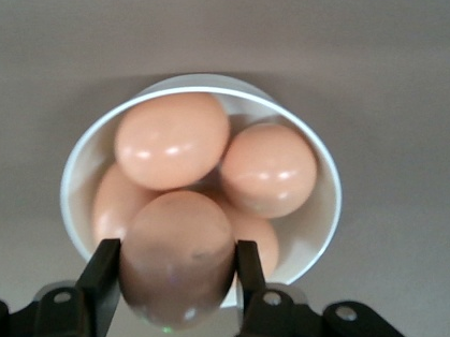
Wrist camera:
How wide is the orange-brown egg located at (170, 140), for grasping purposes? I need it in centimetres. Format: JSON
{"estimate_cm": 4.8}
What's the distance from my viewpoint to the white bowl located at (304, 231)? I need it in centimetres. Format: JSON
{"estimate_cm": 20.0}
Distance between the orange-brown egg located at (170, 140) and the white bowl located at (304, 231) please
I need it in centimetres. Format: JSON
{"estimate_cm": 8.6}
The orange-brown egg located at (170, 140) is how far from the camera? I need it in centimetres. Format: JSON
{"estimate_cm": 16.1}
